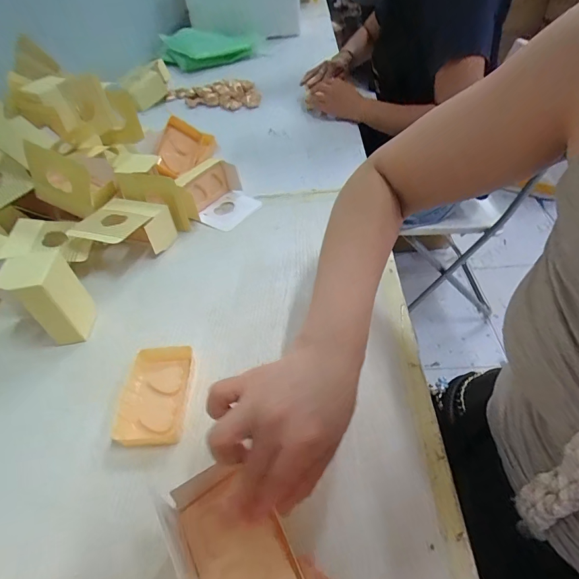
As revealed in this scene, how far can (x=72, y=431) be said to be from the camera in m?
0.363

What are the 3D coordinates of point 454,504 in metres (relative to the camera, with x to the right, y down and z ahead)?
(0.129, 0.169, 0.289)

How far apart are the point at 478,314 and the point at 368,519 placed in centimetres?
117.6

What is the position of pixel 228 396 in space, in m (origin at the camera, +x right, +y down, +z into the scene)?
(-0.042, 0.073, 0.254)

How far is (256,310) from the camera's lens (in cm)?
46.0

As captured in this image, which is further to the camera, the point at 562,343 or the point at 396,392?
the point at 396,392

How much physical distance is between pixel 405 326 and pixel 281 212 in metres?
0.291

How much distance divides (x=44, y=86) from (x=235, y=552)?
729 millimetres

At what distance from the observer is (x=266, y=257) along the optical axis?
523 millimetres

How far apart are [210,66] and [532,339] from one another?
140.8cm

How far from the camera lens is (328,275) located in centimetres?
33.0

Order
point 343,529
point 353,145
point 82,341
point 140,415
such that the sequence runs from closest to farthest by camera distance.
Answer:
point 343,529
point 140,415
point 82,341
point 353,145

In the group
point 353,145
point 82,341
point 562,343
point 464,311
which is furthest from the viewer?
point 464,311

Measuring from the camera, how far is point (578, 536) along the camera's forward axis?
0.849ft

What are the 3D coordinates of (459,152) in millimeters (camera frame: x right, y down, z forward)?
(144, -116, 313)

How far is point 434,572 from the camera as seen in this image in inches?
10.32

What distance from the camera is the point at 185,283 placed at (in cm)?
50.1

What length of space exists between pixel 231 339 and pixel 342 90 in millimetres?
736

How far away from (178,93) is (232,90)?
8.68 inches

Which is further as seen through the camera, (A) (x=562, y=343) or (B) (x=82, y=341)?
(B) (x=82, y=341)

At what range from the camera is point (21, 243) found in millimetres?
520

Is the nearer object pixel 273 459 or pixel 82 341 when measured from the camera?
pixel 273 459

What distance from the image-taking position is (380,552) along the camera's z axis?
269 millimetres
